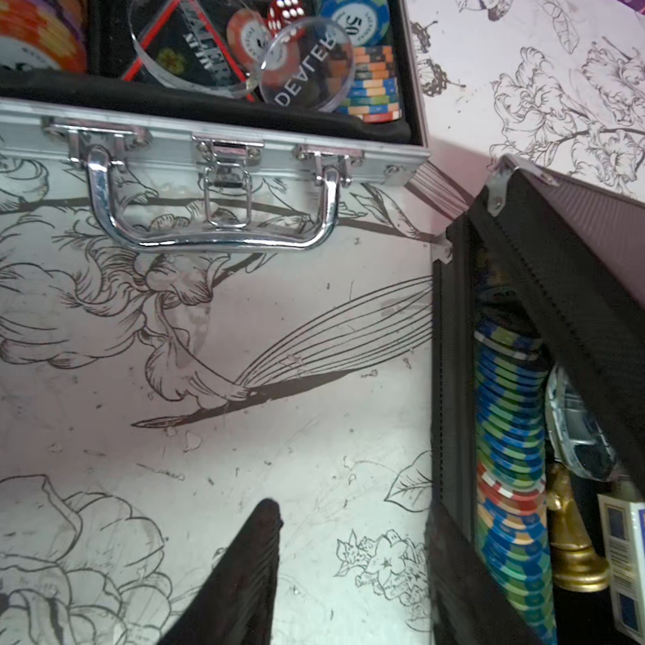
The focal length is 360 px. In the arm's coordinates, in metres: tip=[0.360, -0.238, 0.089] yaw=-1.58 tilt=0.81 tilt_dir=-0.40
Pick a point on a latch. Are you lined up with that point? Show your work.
Latch: at (229, 157)
Going straight down, the gripper lands at: (291, 478)
Error right in the image ≈ -0.039 m
Error up in the image ≈ 0.127 m
Image right, in the arm's axes = (cos(yaw), sin(yaw)) = (cos(-1.58), sin(-1.58)) = (-0.009, -1.000)
Image up, in the arm's axes = (-sin(yaw), cos(yaw)) = (1.000, -0.009)
Move = error right · image right + error up · image up = -0.039 · (-0.009, -1.000) + 0.127 · (1.000, -0.009) = (0.127, 0.038) m
Goal = tip + move = (0.360, -0.238) + (0.127, 0.038) = (0.487, -0.200) m
Distance to move = √(0.127² + 0.038²) = 0.133 m
Lined up (within 0.02 m)? 0.133 ≥ 0.02, so no
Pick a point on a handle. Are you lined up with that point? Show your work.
Handle: at (229, 240)
Going straight down, the gripper lands at: (291, 478)
Error right in the image ≈ -0.036 m
Error up in the image ≈ 0.099 m
Image right, in the arm's axes = (cos(yaw), sin(yaw)) = (cos(-1.58), sin(-1.58)) = (-0.009, -1.000)
Image up, in the arm's axes = (-sin(yaw), cos(yaw)) = (1.000, -0.009)
Move = error right · image right + error up · image up = -0.036 · (-0.009, -1.000) + 0.099 · (1.000, -0.009) = (0.099, 0.035) m
Goal = tip + move = (0.360, -0.238) + (0.099, 0.035) = (0.459, -0.203) m
Distance to move = √(0.099² + 0.035²) = 0.105 m
Lined up (within 0.02 m)? 0.105 ≥ 0.02, so no
